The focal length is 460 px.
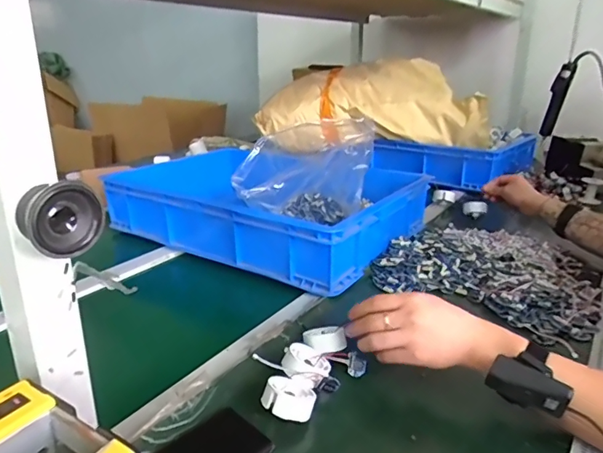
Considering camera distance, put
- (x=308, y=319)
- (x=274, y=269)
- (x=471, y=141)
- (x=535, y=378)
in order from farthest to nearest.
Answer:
1. (x=471, y=141)
2. (x=274, y=269)
3. (x=308, y=319)
4. (x=535, y=378)

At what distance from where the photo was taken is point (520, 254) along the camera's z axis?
2.859 ft

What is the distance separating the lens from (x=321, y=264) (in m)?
0.717

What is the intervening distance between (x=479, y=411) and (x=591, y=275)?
47.4 centimetres

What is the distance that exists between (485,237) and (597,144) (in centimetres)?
82.8

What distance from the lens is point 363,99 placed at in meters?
1.360

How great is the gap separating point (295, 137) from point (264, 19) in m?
1.321

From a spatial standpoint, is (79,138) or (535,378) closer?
(535,378)

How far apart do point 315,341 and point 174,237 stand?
0.440 meters

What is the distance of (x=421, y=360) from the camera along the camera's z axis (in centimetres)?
49.8

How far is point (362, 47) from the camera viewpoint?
2102mm

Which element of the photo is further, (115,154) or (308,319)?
(115,154)

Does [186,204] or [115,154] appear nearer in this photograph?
[186,204]

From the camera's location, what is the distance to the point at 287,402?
48.0 centimetres

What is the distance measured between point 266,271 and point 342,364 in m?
0.261

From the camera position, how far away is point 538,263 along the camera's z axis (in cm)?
85.4

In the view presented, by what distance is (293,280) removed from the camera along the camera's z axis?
29.78 inches

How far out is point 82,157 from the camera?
241.7cm

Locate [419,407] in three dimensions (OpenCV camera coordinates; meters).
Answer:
(0.135, 0.206, 0.528)

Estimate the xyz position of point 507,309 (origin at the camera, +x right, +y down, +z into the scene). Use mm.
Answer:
(313, 127, 703)

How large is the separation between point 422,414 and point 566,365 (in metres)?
0.159

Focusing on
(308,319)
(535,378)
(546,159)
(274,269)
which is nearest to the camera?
(535,378)

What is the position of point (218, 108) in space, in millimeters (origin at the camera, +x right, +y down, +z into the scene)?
(-470, -670, 2629)
